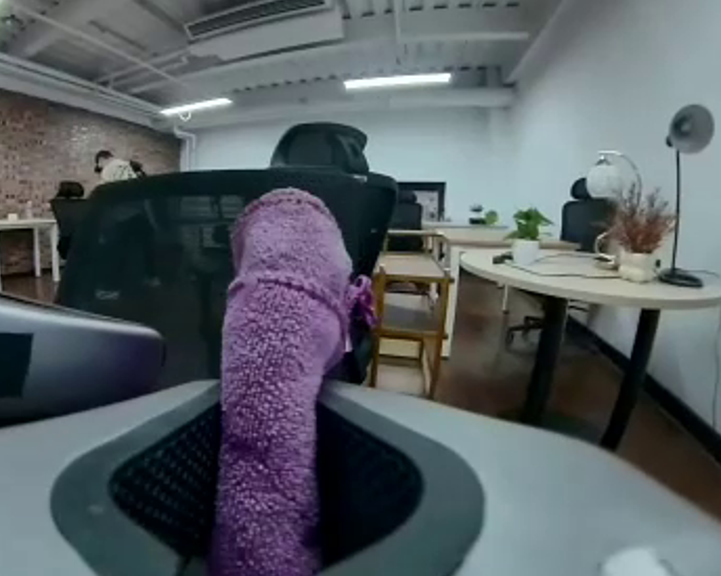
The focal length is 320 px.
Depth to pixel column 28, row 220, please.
Estimated at 7.4 ft.
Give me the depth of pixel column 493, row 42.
Somewhere near 10.3 ft.
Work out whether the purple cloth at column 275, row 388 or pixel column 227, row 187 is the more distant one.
Probably pixel column 227, row 187.
